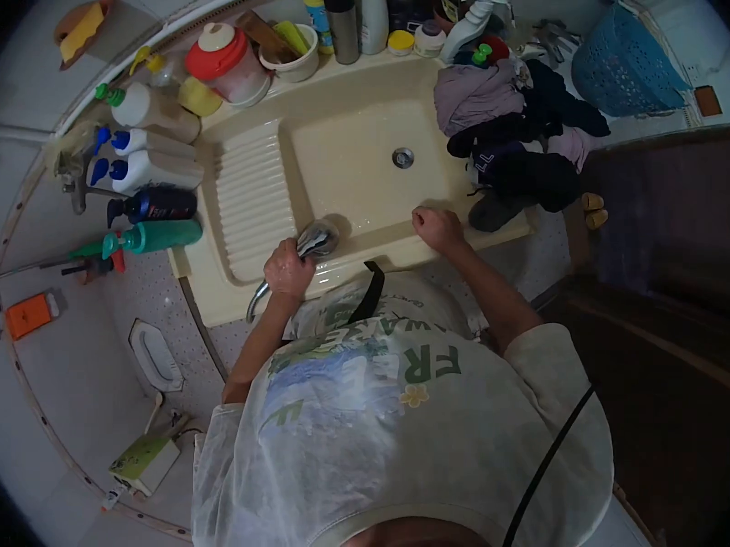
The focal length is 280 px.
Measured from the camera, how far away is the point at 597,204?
3.881ft

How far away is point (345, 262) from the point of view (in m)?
0.584

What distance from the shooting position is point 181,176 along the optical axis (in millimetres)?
464

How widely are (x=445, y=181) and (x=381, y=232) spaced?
0.229 meters

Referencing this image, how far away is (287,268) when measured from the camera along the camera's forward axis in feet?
1.740

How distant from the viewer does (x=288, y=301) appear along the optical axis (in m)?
0.519

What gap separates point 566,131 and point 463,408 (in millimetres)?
736

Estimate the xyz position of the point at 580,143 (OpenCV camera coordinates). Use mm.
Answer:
(573, -343, 521)

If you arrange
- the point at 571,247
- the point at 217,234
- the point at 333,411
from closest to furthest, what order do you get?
the point at 333,411, the point at 217,234, the point at 571,247

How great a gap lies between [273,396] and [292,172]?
1.977 feet

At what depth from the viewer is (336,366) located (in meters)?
0.265

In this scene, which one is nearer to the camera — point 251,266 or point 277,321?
point 277,321

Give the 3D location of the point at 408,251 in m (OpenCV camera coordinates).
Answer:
(0.087, -0.044, 0.567)

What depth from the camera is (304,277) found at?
55.2 cm

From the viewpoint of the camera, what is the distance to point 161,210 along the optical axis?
42.6 cm

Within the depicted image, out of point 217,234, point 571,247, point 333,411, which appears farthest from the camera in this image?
point 571,247

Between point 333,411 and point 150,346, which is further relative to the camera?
point 150,346

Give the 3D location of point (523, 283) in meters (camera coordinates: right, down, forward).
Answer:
(0.843, 0.057, 1.322)

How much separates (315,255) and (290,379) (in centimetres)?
36.8

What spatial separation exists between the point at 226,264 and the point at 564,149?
90.5 cm

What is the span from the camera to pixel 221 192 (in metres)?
0.595

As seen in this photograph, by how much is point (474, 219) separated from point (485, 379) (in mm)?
372

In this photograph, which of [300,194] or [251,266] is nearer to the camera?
[251,266]
